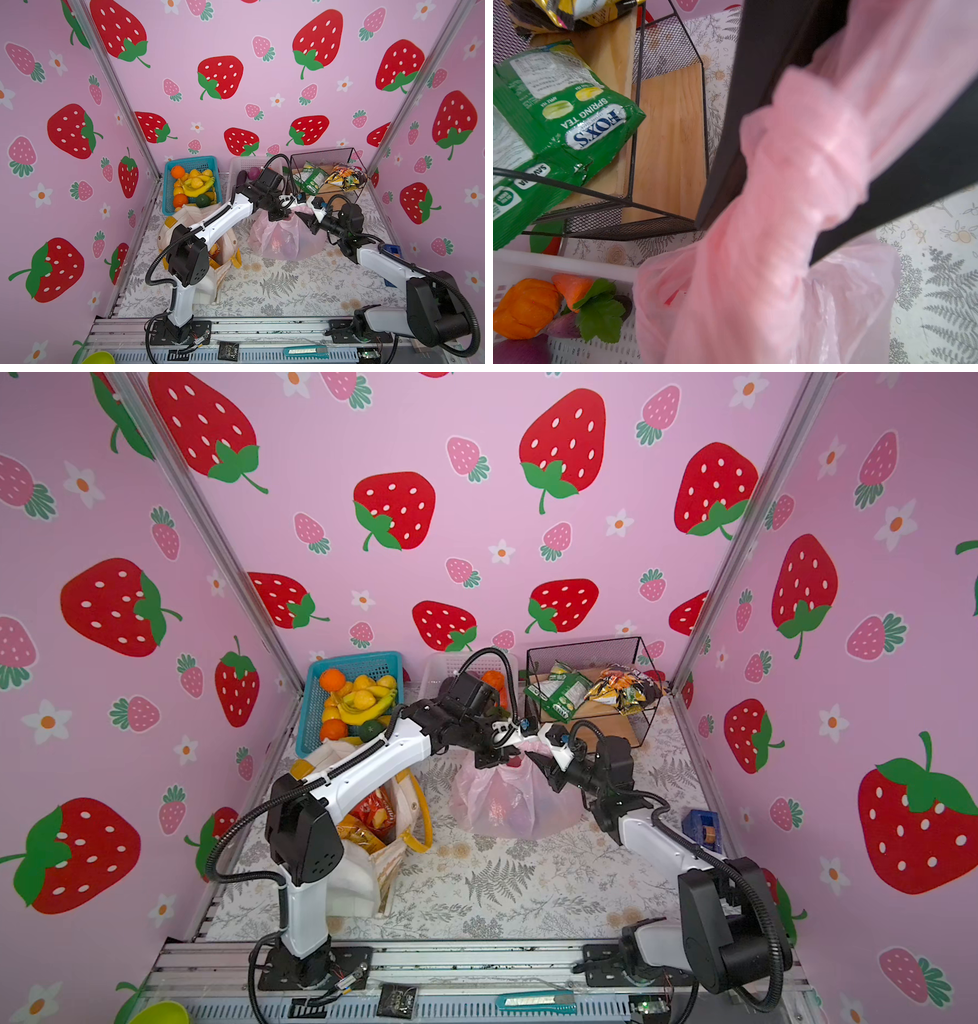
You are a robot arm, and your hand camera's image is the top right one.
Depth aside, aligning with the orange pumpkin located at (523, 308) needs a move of 299mm left and 167mm down.
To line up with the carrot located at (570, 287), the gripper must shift left.
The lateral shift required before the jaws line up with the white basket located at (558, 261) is 212mm left.
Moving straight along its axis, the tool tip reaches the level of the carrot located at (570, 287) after 129mm.
